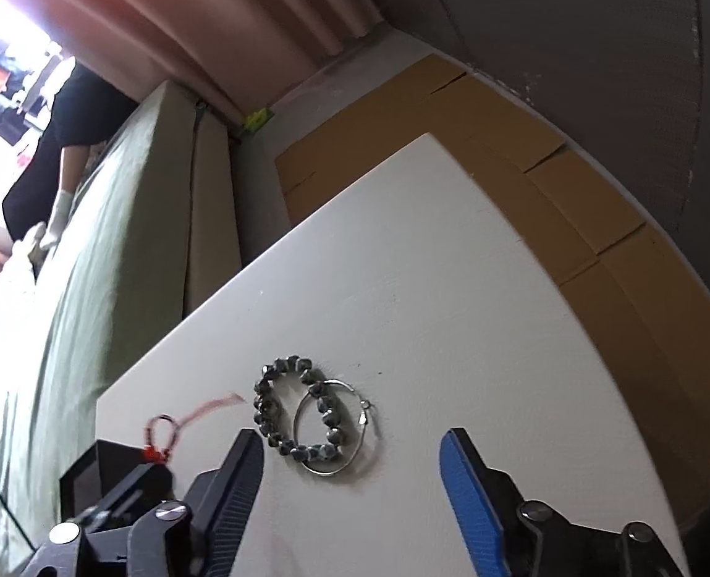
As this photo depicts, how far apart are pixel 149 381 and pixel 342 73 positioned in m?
1.385

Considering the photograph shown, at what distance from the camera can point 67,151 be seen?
3.622 ft

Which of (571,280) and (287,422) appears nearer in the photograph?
(287,422)

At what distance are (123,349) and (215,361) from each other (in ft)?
0.943

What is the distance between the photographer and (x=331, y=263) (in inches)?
9.25

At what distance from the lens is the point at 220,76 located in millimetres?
1267

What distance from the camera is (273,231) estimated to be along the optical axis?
41.74 inches

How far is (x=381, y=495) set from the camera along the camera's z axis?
0.154 metres

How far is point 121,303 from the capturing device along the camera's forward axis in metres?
0.490

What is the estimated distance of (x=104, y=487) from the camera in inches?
7.40

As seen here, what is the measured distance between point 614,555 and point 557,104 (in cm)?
81.6

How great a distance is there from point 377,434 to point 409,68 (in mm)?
1250

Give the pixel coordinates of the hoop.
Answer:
(335, 440)

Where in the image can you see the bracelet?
(290, 409)

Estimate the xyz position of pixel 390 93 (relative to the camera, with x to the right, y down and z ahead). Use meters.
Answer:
(0.111, -0.619, 1.089)

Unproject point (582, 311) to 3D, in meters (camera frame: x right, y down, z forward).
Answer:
(0.363, 0.026, 0.532)

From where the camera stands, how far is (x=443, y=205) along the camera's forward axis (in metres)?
0.206

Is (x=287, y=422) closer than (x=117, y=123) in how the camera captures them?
Yes

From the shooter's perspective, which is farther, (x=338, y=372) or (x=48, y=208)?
(x=48, y=208)
